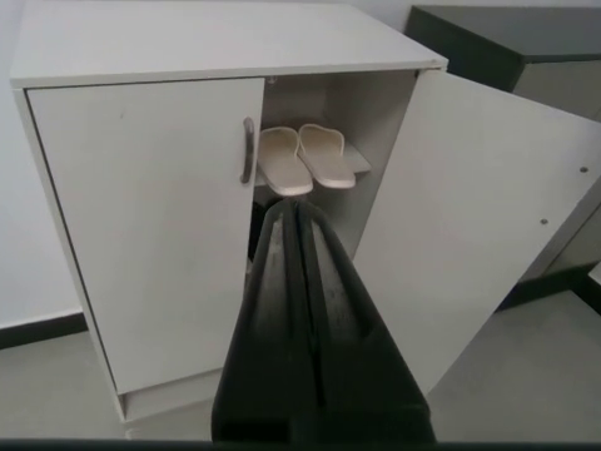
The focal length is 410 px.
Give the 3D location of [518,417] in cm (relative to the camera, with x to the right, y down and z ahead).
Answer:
(49.5, 43.8, 97.1)

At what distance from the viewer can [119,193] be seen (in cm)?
41.1

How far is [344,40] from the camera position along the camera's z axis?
1.606 feet

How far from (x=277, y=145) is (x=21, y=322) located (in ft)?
2.135

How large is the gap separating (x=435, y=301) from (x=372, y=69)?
37.0cm

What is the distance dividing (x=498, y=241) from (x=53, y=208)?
0.524 m

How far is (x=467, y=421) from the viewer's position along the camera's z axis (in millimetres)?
935

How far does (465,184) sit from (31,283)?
2.516ft

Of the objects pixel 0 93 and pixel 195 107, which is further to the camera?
pixel 0 93

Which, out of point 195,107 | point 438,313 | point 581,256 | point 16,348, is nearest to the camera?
point 195,107

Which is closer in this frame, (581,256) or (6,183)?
(6,183)

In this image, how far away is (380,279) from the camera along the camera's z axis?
693 mm

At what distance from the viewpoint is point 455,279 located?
609 mm

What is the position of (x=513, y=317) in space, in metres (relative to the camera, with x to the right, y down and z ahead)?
(0.569, 0.247, 1.149)

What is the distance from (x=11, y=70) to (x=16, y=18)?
9.77 inches

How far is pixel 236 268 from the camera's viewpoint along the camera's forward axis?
57.6cm

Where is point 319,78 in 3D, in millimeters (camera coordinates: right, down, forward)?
(32, -253, 713)

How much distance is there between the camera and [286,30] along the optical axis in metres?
0.492

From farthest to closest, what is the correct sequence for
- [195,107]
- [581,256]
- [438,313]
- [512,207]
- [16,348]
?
[581,256] → [16,348] → [438,313] → [512,207] → [195,107]

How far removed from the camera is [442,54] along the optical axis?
0.663 metres

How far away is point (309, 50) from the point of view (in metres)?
0.445

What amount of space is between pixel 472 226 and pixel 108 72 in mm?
464

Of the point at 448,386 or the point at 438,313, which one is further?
the point at 448,386
